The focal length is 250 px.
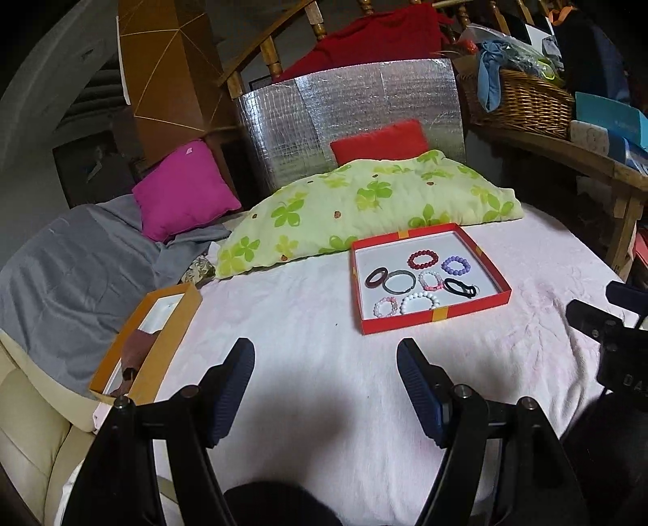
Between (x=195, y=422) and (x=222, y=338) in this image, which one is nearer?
(x=195, y=422)

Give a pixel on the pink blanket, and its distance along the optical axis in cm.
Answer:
[308,324], 44.3 cm

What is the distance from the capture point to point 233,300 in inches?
22.51

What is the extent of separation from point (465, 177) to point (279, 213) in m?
0.556

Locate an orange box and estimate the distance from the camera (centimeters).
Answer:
(162, 332), 44.6 centimeters

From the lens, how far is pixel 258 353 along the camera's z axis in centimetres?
41.2

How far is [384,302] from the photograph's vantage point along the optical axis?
0.432m

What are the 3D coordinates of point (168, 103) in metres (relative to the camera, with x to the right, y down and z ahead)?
(-0.680, -0.764, 0.726)

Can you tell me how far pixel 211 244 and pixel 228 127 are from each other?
59.9 centimetres

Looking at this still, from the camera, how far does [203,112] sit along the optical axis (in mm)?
787

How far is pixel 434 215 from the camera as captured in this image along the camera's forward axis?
21.95 inches

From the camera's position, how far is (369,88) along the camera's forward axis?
32.98 inches

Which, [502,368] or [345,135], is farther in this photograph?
[345,135]

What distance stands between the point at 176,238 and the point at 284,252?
1.494 ft

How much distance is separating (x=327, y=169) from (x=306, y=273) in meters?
0.728

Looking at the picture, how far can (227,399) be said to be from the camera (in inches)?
3.10

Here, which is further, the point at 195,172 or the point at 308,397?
the point at 195,172

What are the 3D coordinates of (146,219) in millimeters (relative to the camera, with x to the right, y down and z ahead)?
(-668, -220, 747)

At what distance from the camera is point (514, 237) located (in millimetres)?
485
